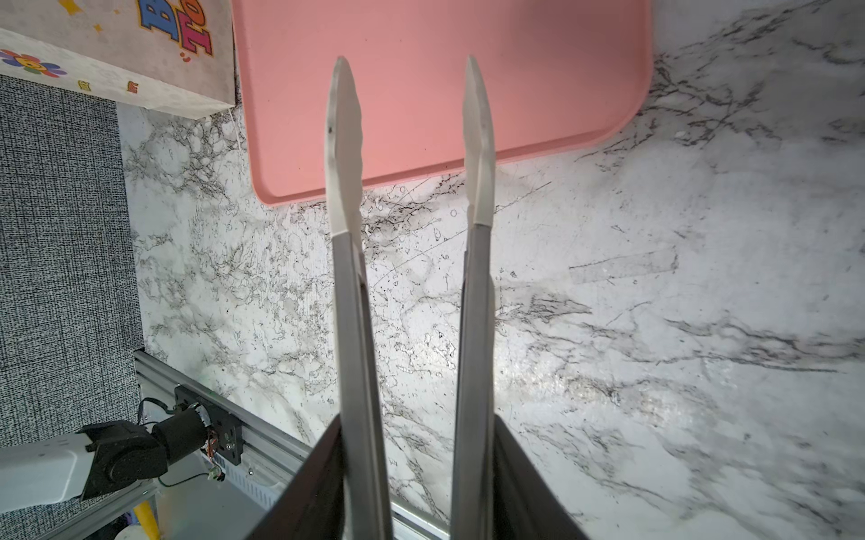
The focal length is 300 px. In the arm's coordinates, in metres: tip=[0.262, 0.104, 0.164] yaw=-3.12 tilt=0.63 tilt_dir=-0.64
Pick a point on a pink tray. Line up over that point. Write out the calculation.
Pink tray: pixel (563, 55)
Spot straight below the gripper: (416, 432)
Error right in the picture ≈ 0.026 m
Error up in the picture ≈ 0.162 m
Picture right, in the arm's axes = (cos(yaw), sin(yaw)) = (cos(-3.12), sin(-3.12)) = (-1.000, -0.022)
Picture up, in the arm's axes = (-sin(yaw), cos(yaw)) = (0.022, -1.000)
Move = error right * picture right + error up * picture up = 0.026 * (-1.000, -0.022) + 0.162 * (0.022, -1.000) = (-0.022, -0.163) m
Goal = tip + move = (0.262, 0.104) + (-0.022, -0.163) = (0.240, -0.059) m
Length of the move = sqrt((-0.022)^2 + (-0.163)^2) = 0.164 m
Lined up already (within 0.02 m)? 0.164 >= 0.02, so no
